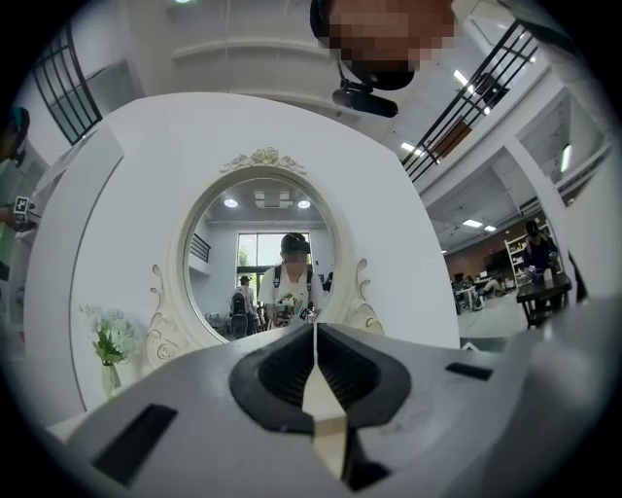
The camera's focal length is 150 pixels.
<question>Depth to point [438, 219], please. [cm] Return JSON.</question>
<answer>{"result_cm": 266}</answer>
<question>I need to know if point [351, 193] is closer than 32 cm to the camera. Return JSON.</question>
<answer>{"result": false}</answer>
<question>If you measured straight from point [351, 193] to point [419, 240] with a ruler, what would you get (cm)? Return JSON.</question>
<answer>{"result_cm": 39}</answer>
